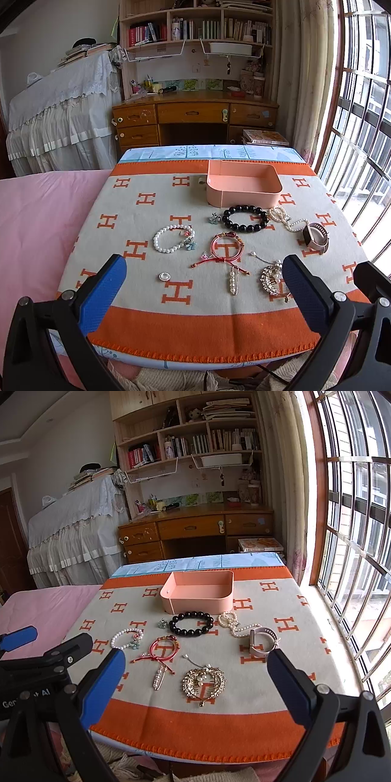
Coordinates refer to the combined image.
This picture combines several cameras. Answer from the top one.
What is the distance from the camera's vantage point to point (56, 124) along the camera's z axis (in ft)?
3.662

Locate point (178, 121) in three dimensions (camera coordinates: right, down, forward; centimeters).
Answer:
(-12.3, -51.7, 121.4)

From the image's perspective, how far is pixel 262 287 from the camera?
0.860ft

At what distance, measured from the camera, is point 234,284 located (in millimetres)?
272

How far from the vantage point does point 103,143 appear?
128.1 centimetres

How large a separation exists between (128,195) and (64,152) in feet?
4.170

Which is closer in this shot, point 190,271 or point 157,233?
point 190,271

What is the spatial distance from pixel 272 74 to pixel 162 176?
1.256 meters

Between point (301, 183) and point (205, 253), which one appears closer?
point (205, 253)

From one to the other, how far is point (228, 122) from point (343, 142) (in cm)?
76.3

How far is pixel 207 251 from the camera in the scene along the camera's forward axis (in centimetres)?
32.6

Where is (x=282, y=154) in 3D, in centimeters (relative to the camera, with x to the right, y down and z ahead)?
(32.2, -15.6, 61.7)

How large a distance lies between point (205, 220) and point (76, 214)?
19.98 inches

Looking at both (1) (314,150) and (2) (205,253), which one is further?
(1) (314,150)

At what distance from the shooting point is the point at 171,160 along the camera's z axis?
0.586m

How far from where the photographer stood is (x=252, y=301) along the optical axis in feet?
0.808

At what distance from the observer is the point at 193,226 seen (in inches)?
14.73
